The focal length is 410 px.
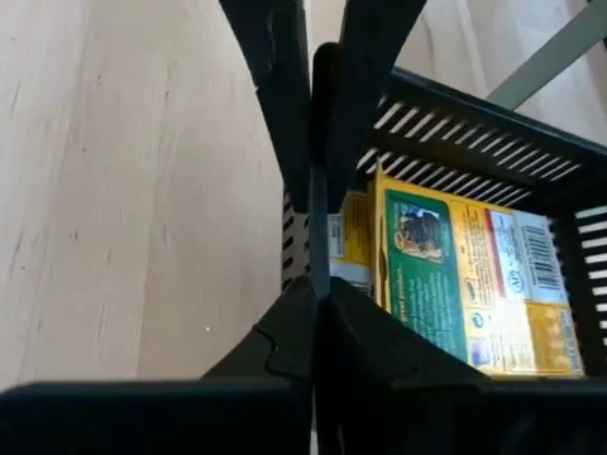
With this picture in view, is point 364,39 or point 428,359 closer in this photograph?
point 428,359

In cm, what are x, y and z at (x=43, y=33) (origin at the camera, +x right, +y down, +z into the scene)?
(-14.9, -11.1, 22.6)

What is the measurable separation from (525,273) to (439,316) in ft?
0.18

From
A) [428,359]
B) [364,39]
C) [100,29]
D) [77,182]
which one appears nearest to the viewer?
[428,359]

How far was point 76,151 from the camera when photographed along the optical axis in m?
0.21

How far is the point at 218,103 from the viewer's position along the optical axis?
245mm

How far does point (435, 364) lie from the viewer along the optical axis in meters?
0.06

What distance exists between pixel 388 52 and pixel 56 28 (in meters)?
0.23

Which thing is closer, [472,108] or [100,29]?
[472,108]

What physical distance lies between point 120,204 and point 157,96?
0.07 metres

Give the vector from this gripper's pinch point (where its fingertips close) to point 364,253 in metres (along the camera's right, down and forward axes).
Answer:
(0.017, -0.008, 0.041)

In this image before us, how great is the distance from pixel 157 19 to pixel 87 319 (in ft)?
0.61

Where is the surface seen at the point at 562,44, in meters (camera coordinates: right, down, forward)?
(0.093, -0.066, 0.152)

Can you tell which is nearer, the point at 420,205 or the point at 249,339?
the point at 249,339

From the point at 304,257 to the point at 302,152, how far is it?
0.03 m

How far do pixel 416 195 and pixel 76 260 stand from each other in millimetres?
158

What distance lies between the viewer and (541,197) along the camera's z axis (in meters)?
0.20

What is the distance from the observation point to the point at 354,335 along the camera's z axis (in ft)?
0.25

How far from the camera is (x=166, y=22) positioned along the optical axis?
0.834 feet

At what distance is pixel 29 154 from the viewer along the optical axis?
0.20 meters

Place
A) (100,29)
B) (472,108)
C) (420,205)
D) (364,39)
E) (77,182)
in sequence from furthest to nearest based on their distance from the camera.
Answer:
(100,29), (77,182), (420,205), (472,108), (364,39)

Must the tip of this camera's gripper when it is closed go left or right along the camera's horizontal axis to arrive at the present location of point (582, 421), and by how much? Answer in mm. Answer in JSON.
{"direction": "right", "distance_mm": 19}

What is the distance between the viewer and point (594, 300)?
18.0 cm

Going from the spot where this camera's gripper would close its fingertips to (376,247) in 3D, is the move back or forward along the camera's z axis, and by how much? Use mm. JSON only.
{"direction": "forward", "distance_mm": 39}

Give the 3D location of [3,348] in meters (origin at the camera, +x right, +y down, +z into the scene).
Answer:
(-0.130, 0.052, 0.170)

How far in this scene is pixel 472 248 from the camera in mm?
172

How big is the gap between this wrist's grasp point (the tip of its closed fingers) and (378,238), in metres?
0.05
